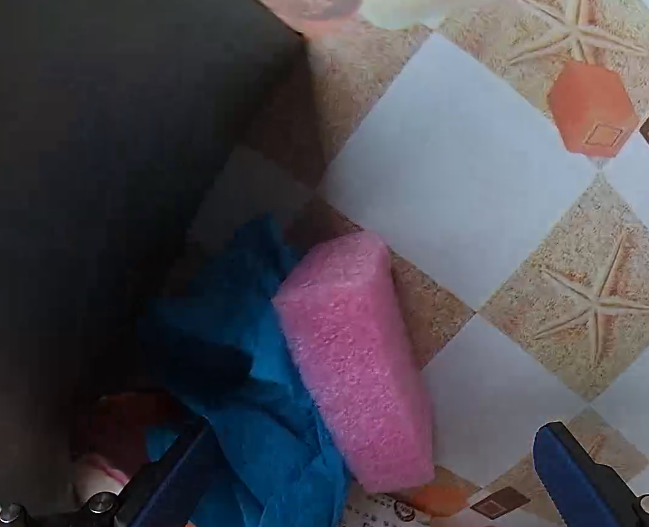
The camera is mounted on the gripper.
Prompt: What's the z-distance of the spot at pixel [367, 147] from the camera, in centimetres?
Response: 10.8 centimetres

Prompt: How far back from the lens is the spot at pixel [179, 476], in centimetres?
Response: 8.0 centimetres

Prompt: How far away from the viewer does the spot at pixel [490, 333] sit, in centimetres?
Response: 11.6 centimetres

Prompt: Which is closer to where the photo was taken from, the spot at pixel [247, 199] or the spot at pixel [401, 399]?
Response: the spot at pixel [401, 399]

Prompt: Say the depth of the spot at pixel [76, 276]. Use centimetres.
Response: 7.6 centimetres

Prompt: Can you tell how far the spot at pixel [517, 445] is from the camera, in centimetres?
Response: 12.6 centimetres

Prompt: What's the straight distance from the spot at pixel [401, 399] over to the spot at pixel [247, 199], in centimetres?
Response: 7.9 centimetres

